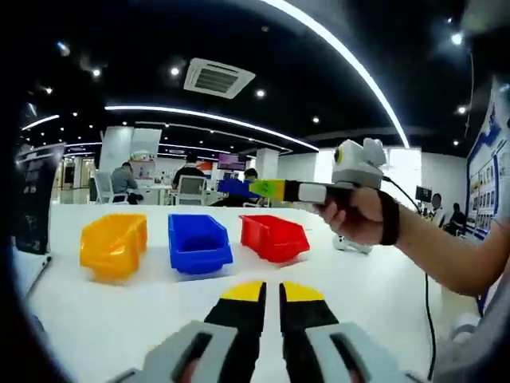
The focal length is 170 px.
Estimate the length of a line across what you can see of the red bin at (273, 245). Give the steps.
Physical size ≈ 17.6 cm
Opposite edges: (241, 238), (306, 238)
Apparent size = 306 - 241 = 65 px
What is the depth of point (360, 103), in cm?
246.5
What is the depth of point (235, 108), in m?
3.311
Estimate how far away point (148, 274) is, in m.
0.229
